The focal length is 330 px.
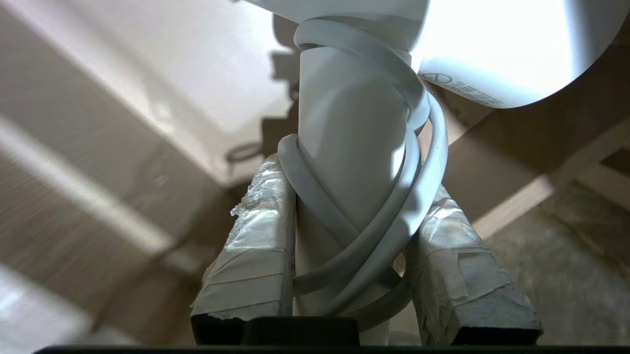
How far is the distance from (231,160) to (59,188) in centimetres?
17.2

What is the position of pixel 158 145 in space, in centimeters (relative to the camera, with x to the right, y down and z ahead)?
(-15.7, -3.1, 32.9)

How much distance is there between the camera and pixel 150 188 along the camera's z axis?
28.5 centimetres

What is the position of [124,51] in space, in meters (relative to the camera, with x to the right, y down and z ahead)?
(-0.189, -0.124, 0.323)

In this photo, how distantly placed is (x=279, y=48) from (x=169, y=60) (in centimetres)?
11.0

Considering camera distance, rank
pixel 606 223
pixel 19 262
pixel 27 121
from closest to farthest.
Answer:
pixel 19 262 → pixel 27 121 → pixel 606 223

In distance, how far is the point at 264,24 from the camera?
0.317 m

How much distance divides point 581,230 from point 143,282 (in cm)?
38.2

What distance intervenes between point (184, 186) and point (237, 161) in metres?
0.069

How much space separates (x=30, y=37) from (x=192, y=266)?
235 mm

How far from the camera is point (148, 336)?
0.205 meters

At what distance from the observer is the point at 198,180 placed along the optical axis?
1.145 ft

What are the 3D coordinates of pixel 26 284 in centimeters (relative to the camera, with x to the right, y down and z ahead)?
(-15.2, 5.7, 17.2)

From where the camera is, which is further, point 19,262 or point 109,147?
point 109,147

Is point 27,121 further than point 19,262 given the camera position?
Yes

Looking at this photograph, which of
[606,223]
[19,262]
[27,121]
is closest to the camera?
[19,262]

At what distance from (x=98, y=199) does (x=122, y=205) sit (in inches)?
0.68

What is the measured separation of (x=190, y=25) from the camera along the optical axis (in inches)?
12.47

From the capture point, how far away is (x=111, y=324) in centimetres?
19.2

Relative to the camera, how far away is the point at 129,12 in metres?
0.319

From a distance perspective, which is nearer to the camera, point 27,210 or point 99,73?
point 27,210

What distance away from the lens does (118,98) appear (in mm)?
325

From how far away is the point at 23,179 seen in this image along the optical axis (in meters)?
0.206
